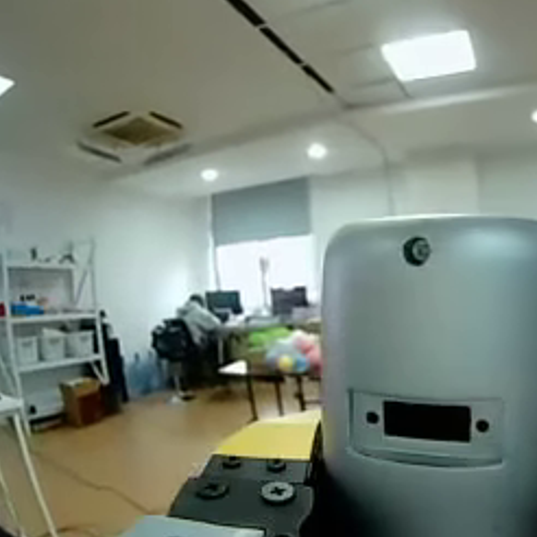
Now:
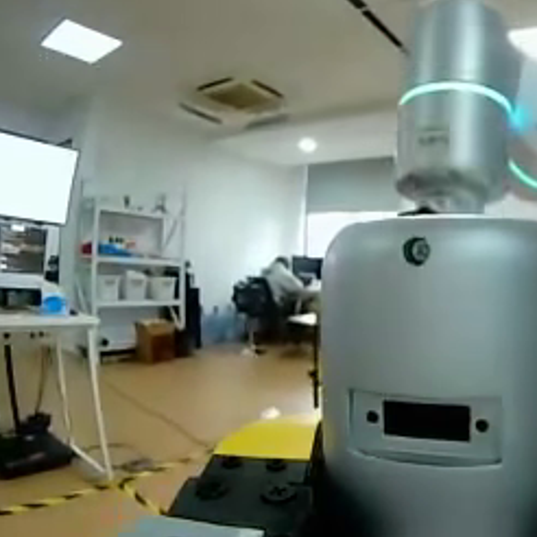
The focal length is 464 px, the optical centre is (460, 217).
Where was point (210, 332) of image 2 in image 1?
[135, 384]
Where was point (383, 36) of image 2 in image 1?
[281, 53]
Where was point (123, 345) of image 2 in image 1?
[51, 411]
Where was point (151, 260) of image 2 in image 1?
[66, 315]
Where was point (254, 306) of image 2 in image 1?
[175, 351]
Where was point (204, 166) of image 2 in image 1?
[107, 208]
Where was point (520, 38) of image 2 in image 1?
[424, 46]
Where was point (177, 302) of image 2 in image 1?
[98, 356]
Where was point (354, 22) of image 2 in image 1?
[252, 41]
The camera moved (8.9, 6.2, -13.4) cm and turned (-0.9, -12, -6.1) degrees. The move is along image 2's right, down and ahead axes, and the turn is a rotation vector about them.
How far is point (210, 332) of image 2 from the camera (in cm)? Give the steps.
Same point in image 1: (135, 384)
Lens distortion: too large to triangulate
Depth by eye: about 453.6 cm
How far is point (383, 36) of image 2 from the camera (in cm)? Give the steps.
Same point in image 1: (281, 53)
Lens distortion: too large to triangulate
Depth by eye: about 310.0 cm
